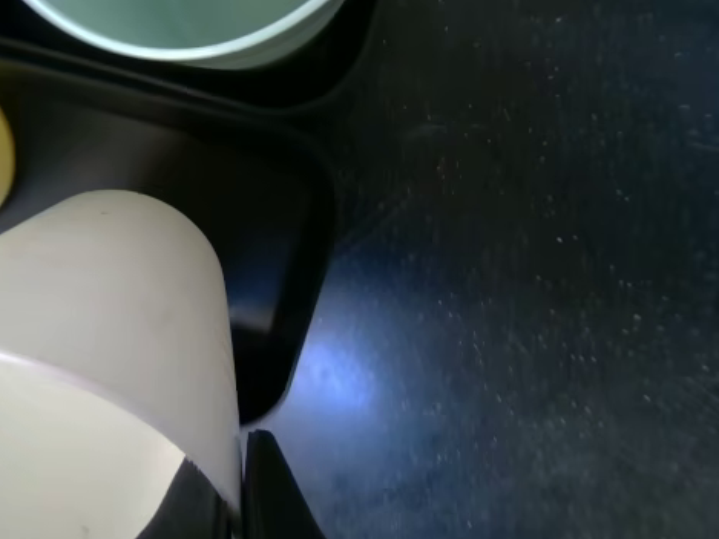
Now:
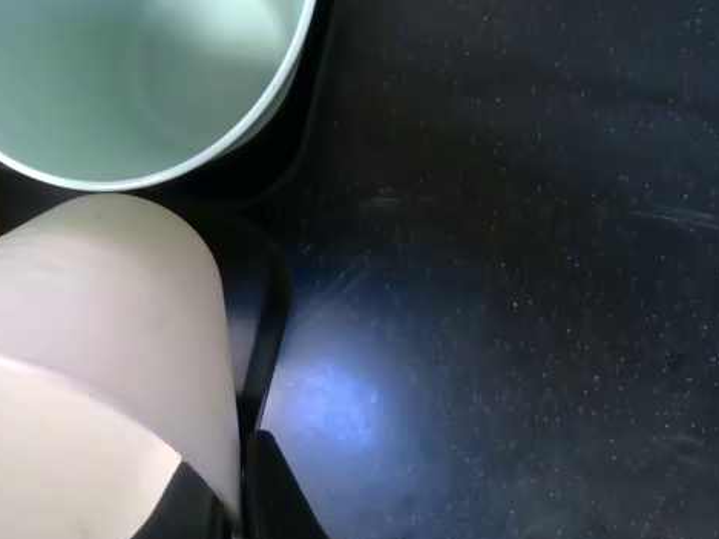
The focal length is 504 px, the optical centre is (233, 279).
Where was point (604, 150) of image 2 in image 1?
[667, 77]
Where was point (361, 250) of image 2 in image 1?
[403, 180]
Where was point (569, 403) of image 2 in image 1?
[606, 343]
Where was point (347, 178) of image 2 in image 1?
[393, 102]
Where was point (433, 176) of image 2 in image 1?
[483, 102]
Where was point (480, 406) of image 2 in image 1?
[515, 345]
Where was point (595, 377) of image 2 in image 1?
[635, 317]
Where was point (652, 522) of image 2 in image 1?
[679, 464]
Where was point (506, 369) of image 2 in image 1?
[545, 308]
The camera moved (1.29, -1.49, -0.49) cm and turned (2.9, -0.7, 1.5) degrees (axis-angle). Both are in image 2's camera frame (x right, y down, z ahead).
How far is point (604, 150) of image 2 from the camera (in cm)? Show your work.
Match in image 1: (667, 77)
Lens distortion: small
Corrected for the turn = (667, 77) rotated by (-2.9, 0.7, -1.5) degrees = (664, 93)
Disparity in x = 664 − 604 = 60 px
Pixels from centre = 664 − 233 = 431 px
Depth = (focal length × move right − pixels from centre × move ahead) / disparity = (504 × 1.29 − 431 × (-0.49)) / 60 = (650.16 − (-211.19)) / 60 = 861.35 / 60 = 14.4 cm
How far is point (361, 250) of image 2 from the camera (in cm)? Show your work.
Match in image 1: (403, 180)
Lens distortion: small
Corrected for the turn = (403, 180) rotated by (-2.9, 0.7, -1.5) degrees = (406, 201)
Disparity in y = 201 − 250 = -49 px
Pixels from centre = 201 − 279 = -78 px
Depth = (focal length × move down − pixels from centre × move ahead) / disparity = (504 × (-1.49) − (-78) × (-0.49)) / (-49) = (-750.96 − 38.22) / (-49) = -789.18 / (-49) = 16.1 cm
